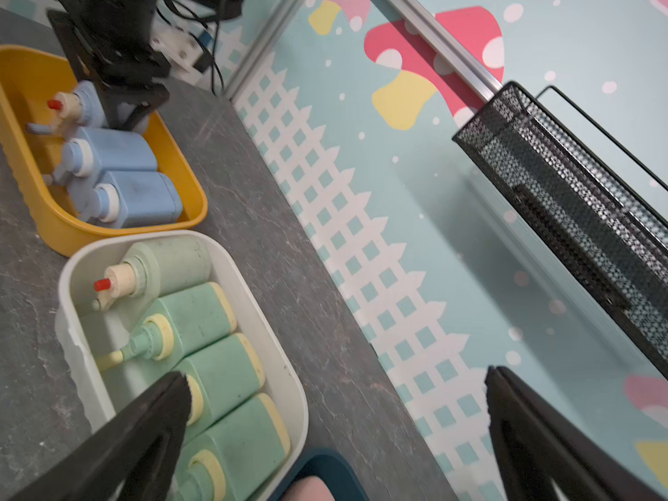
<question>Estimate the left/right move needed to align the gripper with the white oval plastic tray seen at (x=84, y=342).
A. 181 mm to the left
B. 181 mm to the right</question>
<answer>A</answer>
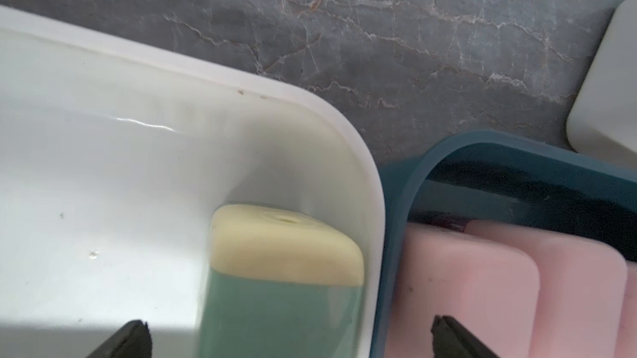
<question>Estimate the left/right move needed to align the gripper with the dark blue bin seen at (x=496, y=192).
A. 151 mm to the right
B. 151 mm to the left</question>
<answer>A</answer>
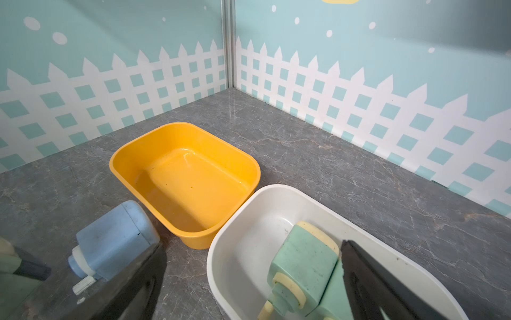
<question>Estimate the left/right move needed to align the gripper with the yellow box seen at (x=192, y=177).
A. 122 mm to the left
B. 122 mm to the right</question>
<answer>A</answer>
